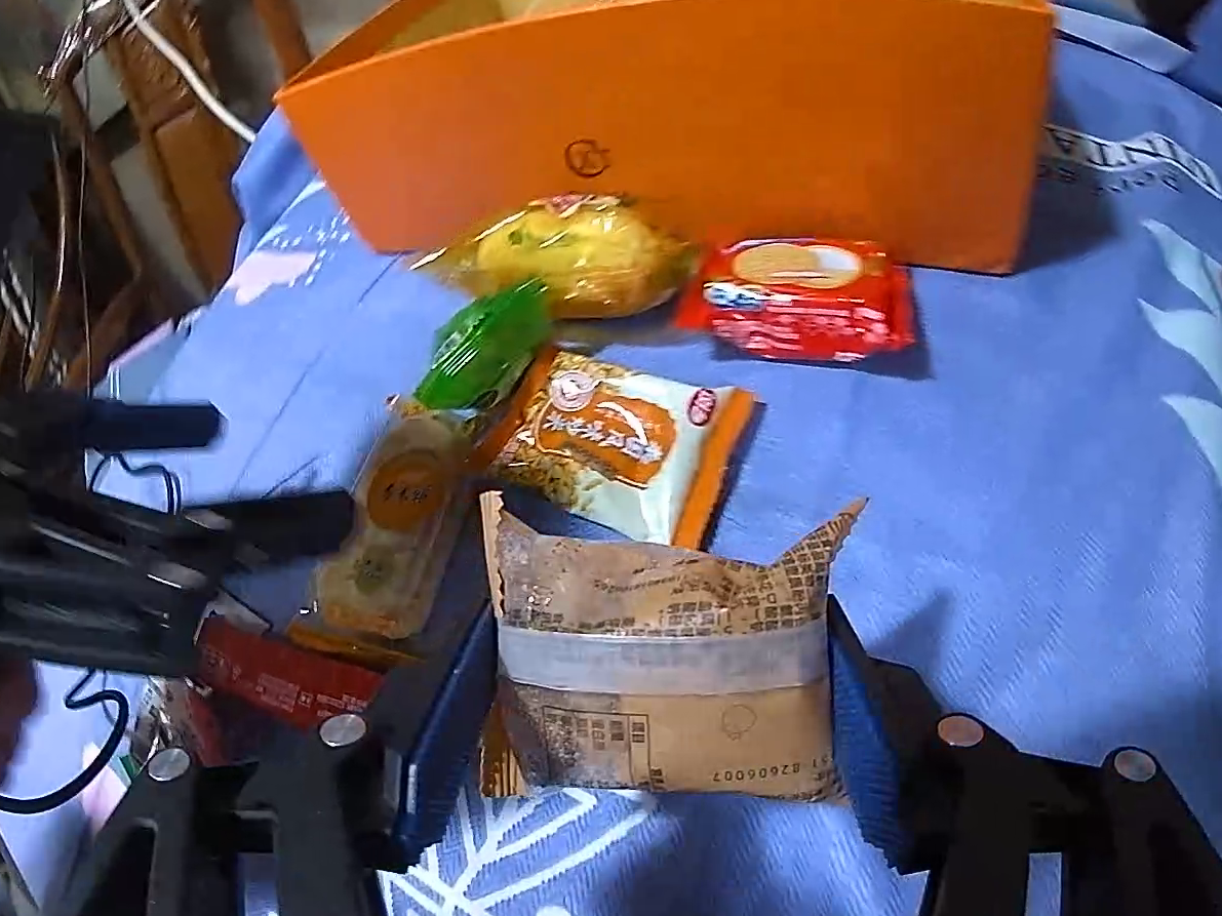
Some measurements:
With only the camera's flash lighting them and equally reflective surfaces, which should I tell someone will look brighter, the red pack @ <836, 301> or the brown snack pack @ <648, 667>? the brown snack pack
From the camera's view, to catch the brown snack pack @ <648, 667> before it topples sideways into the red pack @ <836, 301>, put the support on its right or left side? right
In the camera's image, would moving the brown snack pack @ <648, 667> straight to the left head it toward the red pack @ <836, 301>? no
